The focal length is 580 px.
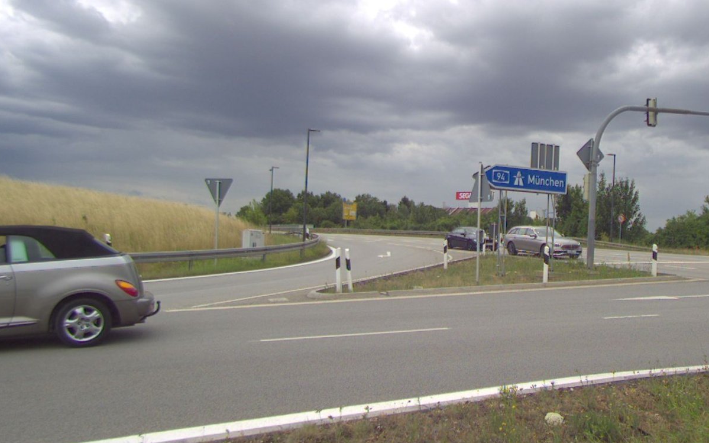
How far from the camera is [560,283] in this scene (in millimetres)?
14610

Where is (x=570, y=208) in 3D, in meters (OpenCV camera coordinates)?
(20.89, -1.22, 53.88)

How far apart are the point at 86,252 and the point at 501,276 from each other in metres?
11.6

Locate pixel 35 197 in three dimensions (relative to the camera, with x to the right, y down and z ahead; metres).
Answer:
(-14.75, -1.07, 29.78)

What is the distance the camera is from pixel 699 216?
41402mm

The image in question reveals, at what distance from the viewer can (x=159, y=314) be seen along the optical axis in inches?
322

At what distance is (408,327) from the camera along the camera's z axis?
28.7ft

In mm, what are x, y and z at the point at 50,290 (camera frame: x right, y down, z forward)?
(-3697, 827, 7787)

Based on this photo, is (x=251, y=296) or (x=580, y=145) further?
(x=580, y=145)

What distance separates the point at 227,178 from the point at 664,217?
35621 mm

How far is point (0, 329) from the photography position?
761 cm

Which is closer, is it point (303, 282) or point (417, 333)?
point (417, 333)

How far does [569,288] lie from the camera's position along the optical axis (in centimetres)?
1352

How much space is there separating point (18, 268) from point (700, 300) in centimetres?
1212

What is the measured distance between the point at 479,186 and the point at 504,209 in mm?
51871

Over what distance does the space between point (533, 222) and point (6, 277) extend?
56.1 meters

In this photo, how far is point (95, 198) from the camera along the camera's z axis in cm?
3254

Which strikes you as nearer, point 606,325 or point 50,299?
point 50,299

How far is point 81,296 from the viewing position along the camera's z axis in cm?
788

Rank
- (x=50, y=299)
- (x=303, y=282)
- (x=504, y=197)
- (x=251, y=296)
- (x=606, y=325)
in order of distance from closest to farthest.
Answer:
1. (x=50, y=299)
2. (x=606, y=325)
3. (x=251, y=296)
4. (x=303, y=282)
5. (x=504, y=197)

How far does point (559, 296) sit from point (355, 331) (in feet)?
19.2

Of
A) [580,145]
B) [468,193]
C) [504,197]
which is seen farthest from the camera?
[504,197]

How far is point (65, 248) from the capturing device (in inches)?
317
